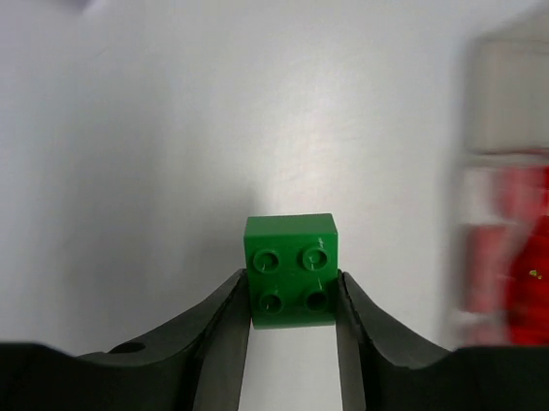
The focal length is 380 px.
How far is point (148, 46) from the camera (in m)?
0.204
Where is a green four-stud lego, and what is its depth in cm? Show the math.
Position in the image: (292, 269)
Endpoints: (289, 216), (294, 327)
Size in pixels = sqrt((294 - 289)^2 + (327 - 216)^2) = 111 px
Physical size: about 4.2 cm
Distance from the camera = focal length * physical size / size in pixels = 380 * 4.2 / 111 = 14.4 cm
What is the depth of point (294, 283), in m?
0.137
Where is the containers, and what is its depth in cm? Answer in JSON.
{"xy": [544, 116], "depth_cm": 26.5}
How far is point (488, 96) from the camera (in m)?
0.253
